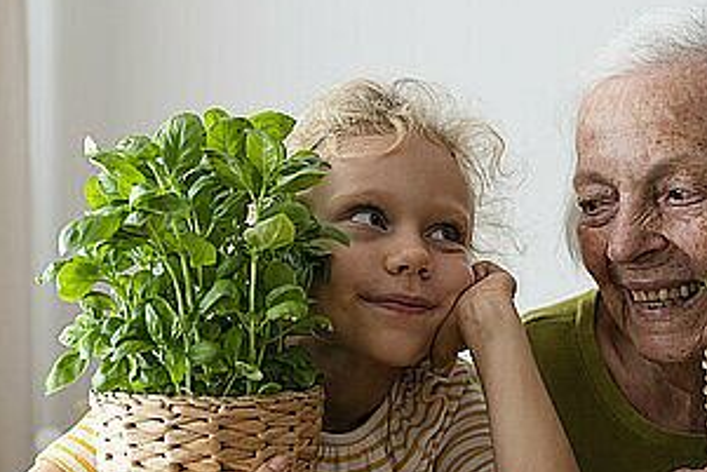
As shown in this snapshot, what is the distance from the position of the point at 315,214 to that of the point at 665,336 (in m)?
0.44

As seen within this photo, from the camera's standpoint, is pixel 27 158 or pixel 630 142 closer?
pixel 630 142

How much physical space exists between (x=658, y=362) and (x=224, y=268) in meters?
0.65

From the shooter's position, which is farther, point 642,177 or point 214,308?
point 642,177

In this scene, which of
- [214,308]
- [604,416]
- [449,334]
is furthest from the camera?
[604,416]

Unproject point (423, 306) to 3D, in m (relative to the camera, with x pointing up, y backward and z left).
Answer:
(-0.06, -1.19, -0.06)

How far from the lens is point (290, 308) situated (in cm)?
94

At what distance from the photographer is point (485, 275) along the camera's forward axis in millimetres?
1251

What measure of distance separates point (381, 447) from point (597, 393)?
0.35 meters

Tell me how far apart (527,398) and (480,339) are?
6cm

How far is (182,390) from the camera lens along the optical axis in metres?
0.97

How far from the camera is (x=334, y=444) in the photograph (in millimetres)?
1244

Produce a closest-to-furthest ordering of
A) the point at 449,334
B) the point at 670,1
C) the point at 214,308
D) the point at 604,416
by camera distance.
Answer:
the point at 214,308 < the point at 449,334 < the point at 604,416 < the point at 670,1

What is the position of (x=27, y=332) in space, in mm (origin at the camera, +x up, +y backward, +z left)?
(-192, -2837, 652)

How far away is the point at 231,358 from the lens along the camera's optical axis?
38.3 inches

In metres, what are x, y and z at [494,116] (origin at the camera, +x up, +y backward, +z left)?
(0.24, -2.84, -0.28)

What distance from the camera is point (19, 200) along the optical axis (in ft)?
9.28

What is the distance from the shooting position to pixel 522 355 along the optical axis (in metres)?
1.19

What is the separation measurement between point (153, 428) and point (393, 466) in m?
0.35

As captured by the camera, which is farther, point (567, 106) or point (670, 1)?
point (670, 1)

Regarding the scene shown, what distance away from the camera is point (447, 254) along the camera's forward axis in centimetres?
123

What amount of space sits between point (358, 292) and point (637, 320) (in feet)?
1.31

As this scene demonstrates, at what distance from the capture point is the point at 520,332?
120cm
